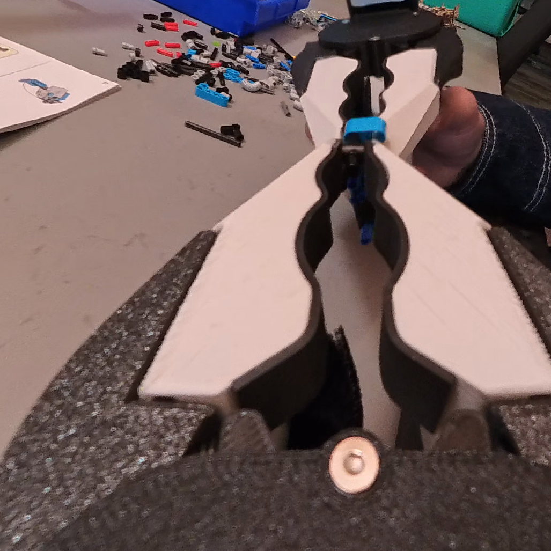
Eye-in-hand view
- So how far is pixel (188,82) from the grey table located at (40,227)?
- 223 mm.
- the depth at the grey table located at (40,227)?
- 257 mm.
- Determine whether pixel (188,82) or pixel (507,334) is closer to the camera.
- Pixel (507,334).
- Which is the more faraway one, pixel (200,293) or pixel (169,549)?
- Pixel (200,293).
- What's the as-the-crow-flies distance from pixel (169,549) to pixel (142,423)?
- 19 mm.
